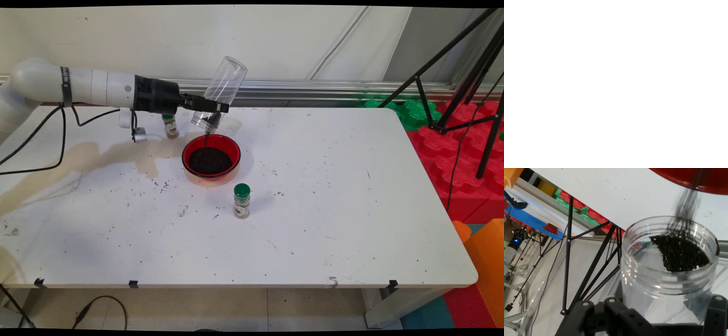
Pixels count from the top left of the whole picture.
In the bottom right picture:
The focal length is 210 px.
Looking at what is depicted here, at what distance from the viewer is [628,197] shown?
0.487m

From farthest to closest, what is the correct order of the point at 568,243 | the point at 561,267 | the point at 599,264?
1. the point at 561,267
2. the point at 599,264
3. the point at 568,243

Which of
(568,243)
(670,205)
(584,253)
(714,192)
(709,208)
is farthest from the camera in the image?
(584,253)

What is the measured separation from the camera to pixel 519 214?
193.3cm

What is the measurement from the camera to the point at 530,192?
45.19 inches

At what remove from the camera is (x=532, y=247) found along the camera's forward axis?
4.588 meters

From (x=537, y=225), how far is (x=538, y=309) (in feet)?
3.554

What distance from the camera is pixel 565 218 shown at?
1.227 metres

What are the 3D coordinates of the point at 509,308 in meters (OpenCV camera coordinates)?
(-1.991, 1.049, 4.027)

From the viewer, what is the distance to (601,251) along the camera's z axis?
2.983 feet

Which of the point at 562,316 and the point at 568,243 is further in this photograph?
the point at 562,316

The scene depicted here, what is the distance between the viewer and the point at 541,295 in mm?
2771

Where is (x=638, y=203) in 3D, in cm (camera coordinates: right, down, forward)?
(5.2, -11.1, 49.8)

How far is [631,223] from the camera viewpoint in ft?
2.198

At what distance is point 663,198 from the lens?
414mm

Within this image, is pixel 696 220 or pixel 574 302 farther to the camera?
pixel 574 302

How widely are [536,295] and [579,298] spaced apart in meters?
2.331

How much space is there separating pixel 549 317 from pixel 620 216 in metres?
1.706

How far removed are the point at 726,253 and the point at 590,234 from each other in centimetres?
84.6

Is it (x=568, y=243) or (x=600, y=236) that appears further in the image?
(x=600, y=236)

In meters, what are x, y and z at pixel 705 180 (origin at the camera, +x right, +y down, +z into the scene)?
(0.087, -0.070, 0.211)

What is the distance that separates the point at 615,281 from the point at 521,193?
66.7cm

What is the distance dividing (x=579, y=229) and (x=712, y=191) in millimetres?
1127
